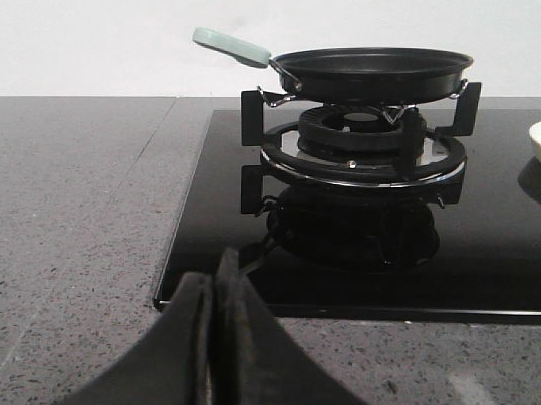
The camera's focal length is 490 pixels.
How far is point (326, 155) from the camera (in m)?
0.42
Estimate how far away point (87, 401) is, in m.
0.06
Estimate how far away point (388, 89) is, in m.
0.36
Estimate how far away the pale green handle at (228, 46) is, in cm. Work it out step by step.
Physical span ≈ 6.2 cm
Opposite edges: (192, 33), (268, 61)
Span in pixels = sqrt((268 - 192)^2 + (61 - 33)^2) = 81 px
Distance from the camera = focal length * physical span / span in pixels = 490 * 6.2 / 81 = 37.5 cm
